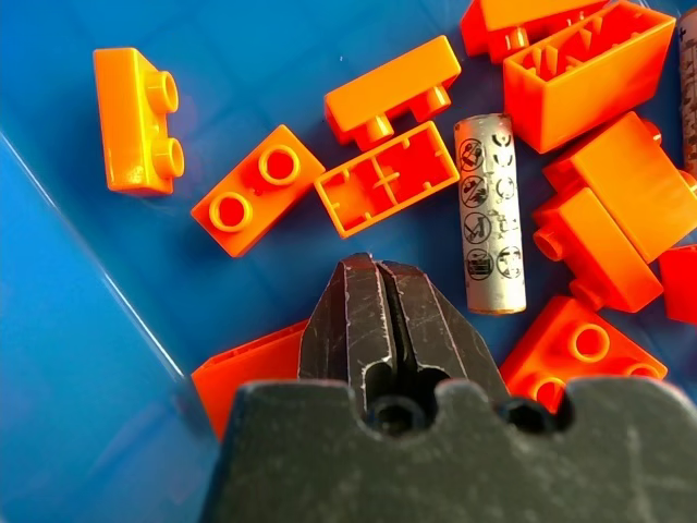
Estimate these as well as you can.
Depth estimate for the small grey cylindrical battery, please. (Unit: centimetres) 10.1
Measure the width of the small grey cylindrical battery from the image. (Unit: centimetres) 1.3
